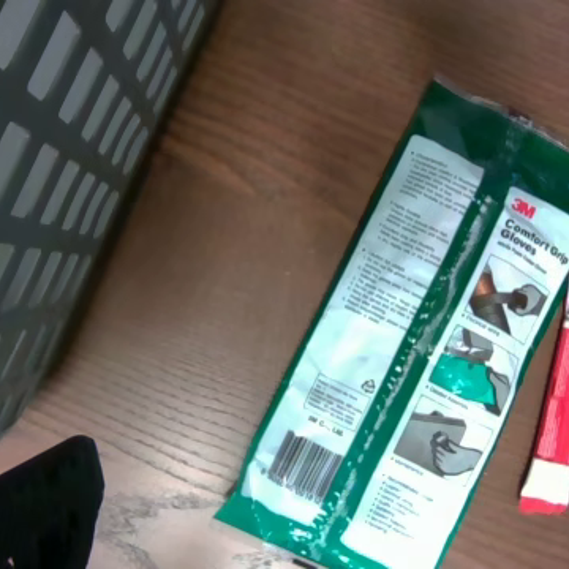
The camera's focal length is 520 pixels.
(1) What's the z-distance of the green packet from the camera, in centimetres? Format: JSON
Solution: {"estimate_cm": 30}
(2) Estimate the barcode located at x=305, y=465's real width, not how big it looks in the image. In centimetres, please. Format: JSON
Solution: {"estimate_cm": 4}
